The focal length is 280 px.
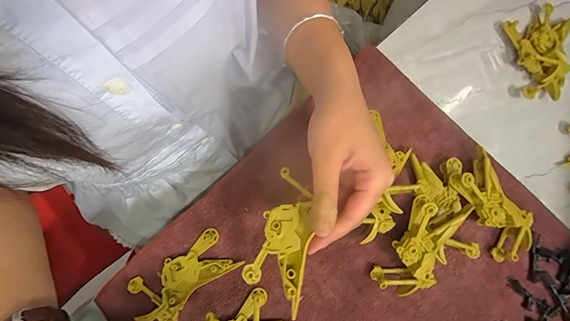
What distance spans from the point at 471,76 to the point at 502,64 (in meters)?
0.04

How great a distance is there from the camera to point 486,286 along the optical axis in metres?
0.28

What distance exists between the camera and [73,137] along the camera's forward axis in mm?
170

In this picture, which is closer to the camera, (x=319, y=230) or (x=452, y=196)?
(x=319, y=230)

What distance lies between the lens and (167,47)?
0.620ft

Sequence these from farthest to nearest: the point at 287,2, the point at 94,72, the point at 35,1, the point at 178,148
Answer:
the point at 178,148, the point at 287,2, the point at 94,72, the point at 35,1

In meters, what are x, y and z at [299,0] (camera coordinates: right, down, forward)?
(0.013, -0.145, 0.258)

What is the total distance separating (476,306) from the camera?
275mm

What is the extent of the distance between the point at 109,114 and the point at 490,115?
1.217 feet

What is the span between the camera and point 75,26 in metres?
0.15

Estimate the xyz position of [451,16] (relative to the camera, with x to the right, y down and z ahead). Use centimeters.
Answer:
(19.8, -17.1, 33.8)

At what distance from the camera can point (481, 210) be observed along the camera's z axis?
0.27 metres

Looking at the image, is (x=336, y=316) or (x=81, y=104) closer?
(x=81, y=104)

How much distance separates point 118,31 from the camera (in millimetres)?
166

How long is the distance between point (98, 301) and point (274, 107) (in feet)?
1.05

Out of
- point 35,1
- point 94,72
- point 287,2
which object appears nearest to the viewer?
point 35,1

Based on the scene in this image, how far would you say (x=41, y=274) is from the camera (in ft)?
0.83

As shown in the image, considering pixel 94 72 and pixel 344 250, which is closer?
pixel 94 72

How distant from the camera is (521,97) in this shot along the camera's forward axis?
316 millimetres

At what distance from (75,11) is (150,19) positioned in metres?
0.04

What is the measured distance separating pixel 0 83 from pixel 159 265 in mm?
199

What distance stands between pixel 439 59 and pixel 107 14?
32.6 centimetres

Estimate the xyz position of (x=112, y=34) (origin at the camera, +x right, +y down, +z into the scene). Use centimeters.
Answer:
(-10.1, -7.4, 16.5)
